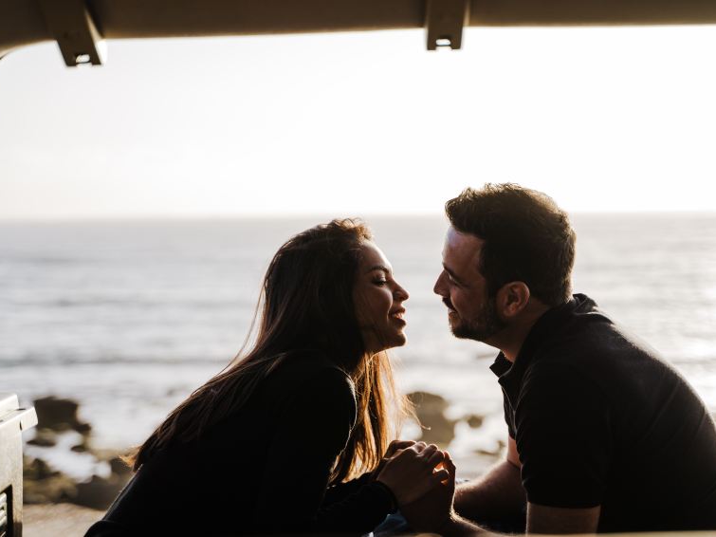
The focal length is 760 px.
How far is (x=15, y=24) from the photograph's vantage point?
1.85m

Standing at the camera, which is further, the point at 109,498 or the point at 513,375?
the point at 109,498

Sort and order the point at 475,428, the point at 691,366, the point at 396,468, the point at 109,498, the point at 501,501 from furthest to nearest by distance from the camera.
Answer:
the point at 691,366
the point at 475,428
the point at 109,498
the point at 501,501
the point at 396,468

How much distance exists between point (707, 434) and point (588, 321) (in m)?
0.43

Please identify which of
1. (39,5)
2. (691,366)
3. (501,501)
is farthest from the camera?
(691,366)

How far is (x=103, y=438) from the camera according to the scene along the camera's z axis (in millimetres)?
10051

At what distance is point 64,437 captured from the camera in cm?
827

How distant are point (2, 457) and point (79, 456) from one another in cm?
607

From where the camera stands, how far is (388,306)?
244 cm

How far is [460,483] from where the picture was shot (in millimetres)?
2950

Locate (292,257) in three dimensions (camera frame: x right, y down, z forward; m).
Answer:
(-0.21, -0.03, 2.42)

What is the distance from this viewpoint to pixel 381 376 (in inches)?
110

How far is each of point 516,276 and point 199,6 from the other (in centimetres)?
121

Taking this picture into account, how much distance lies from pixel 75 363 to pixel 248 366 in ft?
51.6

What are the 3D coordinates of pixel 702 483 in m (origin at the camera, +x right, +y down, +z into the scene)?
(0.89, 0.56, 1.95)

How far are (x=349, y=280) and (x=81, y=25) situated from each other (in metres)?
1.06

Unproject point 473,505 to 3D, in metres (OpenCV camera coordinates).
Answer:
(0.42, 0.87, 2.77)

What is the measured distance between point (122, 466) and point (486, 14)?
661 cm

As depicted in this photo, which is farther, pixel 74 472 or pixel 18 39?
pixel 74 472

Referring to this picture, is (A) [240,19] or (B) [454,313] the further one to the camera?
(B) [454,313]

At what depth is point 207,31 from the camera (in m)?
1.85

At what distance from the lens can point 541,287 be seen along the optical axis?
2.32 metres

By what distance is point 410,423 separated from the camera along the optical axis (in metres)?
9.96
